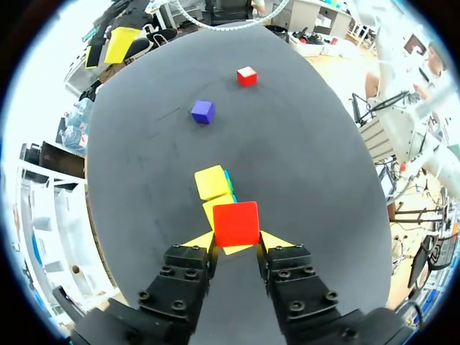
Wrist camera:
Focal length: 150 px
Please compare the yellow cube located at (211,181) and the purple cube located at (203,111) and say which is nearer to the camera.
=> yellow cube
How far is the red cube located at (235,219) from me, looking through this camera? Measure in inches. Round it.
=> 4
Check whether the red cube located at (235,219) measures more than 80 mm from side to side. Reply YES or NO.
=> NO
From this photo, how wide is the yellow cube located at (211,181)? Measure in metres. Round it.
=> 0.03
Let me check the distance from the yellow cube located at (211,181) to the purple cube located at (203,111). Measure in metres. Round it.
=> 0.14
